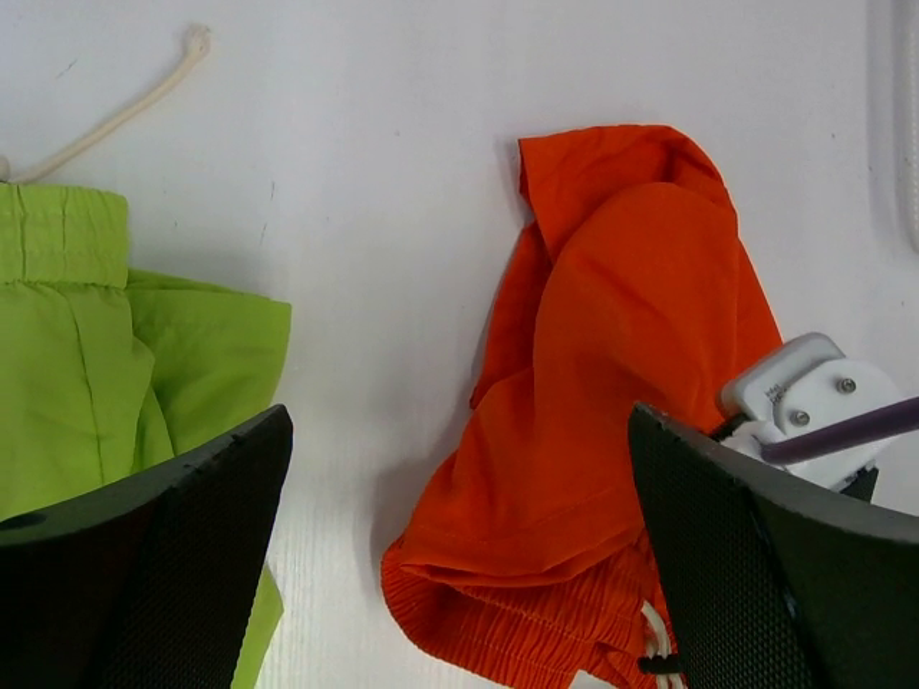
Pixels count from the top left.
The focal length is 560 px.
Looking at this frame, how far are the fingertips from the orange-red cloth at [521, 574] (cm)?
13.9 cm.
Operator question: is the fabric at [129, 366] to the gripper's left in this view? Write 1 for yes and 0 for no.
1
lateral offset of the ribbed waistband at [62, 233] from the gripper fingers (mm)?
Left by 167 mm.
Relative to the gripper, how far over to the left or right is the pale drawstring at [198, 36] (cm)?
Left by 14.8 cm.
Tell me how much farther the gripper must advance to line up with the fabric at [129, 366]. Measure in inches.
2.6 in.
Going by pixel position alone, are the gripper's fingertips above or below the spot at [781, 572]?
Above.
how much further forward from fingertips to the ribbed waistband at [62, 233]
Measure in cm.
10.3 cm.
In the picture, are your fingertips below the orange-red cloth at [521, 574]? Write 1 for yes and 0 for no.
0.
